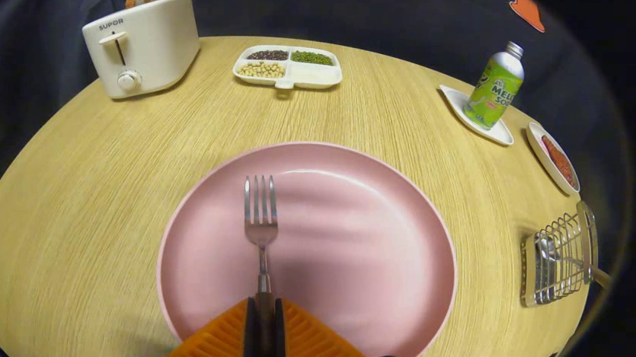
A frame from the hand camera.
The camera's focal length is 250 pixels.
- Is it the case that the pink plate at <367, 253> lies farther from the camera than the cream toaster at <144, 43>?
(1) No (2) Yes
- 1
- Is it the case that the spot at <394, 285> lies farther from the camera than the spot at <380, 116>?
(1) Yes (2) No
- 2
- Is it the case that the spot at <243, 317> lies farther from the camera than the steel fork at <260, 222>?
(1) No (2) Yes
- 1
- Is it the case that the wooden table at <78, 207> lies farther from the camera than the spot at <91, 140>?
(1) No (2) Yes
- 1
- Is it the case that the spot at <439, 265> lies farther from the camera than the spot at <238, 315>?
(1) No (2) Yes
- 2
